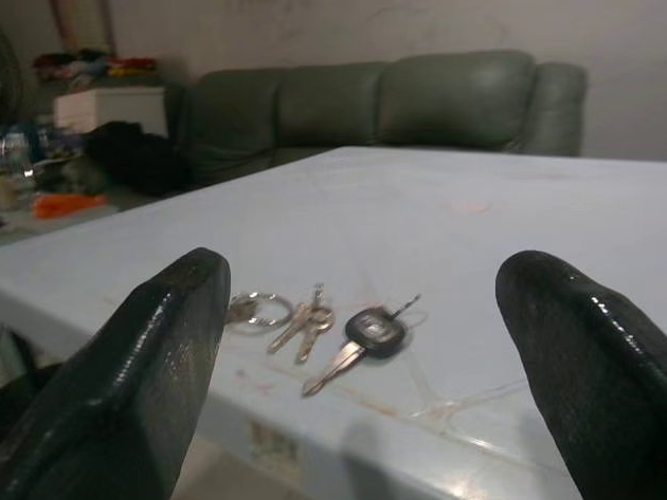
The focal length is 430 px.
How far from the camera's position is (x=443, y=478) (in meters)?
0.179

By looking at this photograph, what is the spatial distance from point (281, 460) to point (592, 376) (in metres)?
0.183

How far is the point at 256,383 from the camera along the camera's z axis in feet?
0.788

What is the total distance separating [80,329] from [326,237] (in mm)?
238

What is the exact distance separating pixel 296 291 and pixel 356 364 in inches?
3.95

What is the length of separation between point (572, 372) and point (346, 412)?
15.7 cm

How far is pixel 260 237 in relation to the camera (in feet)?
1.493

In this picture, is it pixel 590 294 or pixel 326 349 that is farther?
pixel 326 349

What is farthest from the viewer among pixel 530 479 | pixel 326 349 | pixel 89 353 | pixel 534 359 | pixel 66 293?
pixel 66 293

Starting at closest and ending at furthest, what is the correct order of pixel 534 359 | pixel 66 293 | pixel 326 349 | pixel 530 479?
1. pixel 534 359
2. pixel 530 479
3. pixel 326 349
4. pixel 66 293

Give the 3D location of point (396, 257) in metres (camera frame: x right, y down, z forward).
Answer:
(0.058, 0.007, 0.392)

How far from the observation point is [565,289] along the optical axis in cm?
7.9

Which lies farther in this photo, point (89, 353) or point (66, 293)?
point (66, 293)

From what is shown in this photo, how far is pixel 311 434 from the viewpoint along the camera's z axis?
20.4 cm

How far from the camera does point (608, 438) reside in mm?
66

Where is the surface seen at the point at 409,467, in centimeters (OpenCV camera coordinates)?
(3.3, 9.4, 18.4)

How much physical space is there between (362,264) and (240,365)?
0.158 metres

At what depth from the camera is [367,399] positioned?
0.223m

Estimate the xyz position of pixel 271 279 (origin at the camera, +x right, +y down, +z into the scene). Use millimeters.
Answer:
(-52, 24, 355)

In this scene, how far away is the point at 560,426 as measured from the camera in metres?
0.079

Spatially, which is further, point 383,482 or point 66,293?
point 66,293

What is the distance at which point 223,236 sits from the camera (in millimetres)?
461

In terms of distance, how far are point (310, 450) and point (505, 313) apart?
0.138 metres
